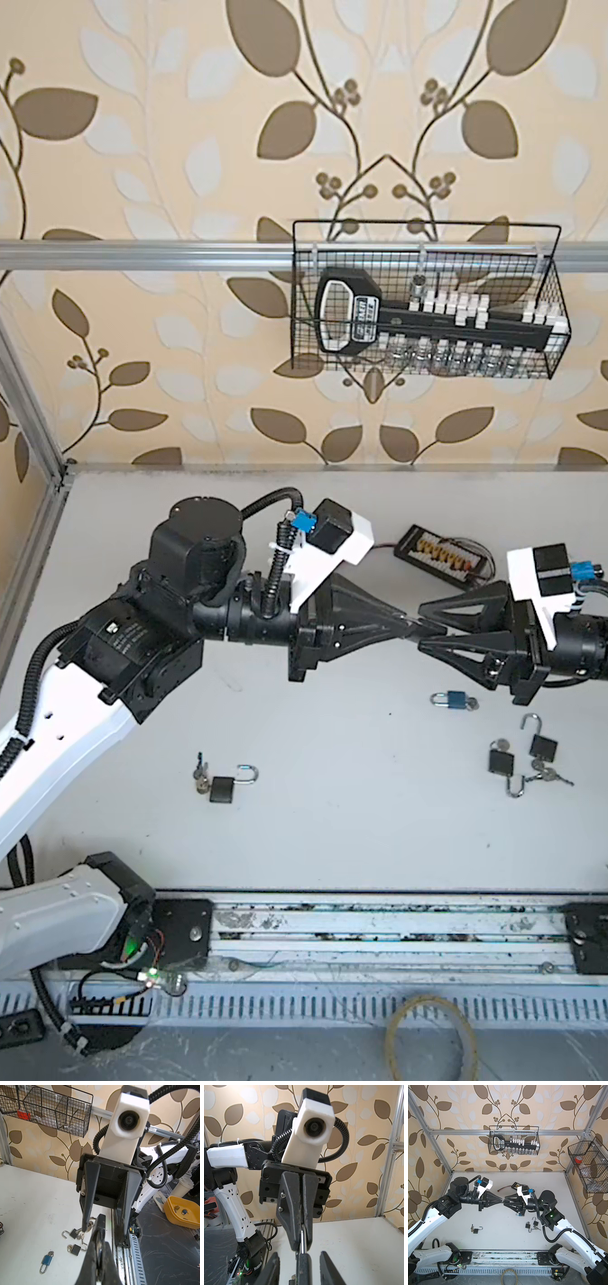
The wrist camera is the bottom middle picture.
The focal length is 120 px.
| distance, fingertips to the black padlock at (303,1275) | 1.3 cm. |
